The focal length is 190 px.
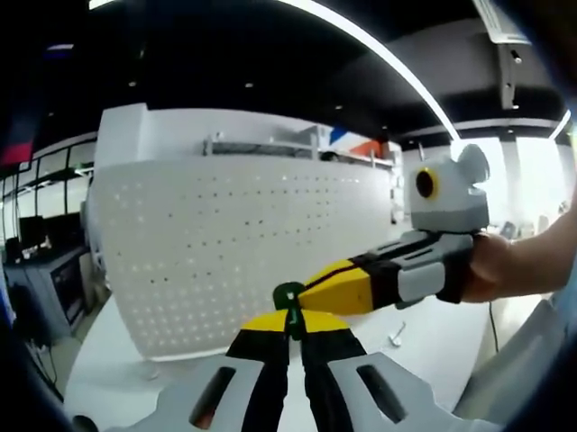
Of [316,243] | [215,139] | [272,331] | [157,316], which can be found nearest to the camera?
[272,331]

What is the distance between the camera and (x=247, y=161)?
0.315 m

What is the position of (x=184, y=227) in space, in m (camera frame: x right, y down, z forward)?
(-0.169, 0.012, 0.270)

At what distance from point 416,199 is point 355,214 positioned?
1.051 feet

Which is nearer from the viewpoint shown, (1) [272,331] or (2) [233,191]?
(1) [272,331]

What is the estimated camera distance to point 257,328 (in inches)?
3.18

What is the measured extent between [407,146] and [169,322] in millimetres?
5981

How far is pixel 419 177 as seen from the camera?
0.430ft

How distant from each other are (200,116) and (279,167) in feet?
9.211

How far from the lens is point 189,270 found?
0.906 feet

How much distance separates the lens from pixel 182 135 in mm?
2246

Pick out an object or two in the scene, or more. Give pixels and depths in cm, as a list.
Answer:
- perforated mounting plate (242,243): 32.2 cm

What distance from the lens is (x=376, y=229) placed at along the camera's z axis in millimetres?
513

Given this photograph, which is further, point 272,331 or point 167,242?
point 167,242

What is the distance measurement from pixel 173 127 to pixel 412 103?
13.424ft

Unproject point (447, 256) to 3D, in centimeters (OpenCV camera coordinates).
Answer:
(9.5, 2.3, 8.6)

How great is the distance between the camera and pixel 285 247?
0.365 meters

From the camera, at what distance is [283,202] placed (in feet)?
1.169
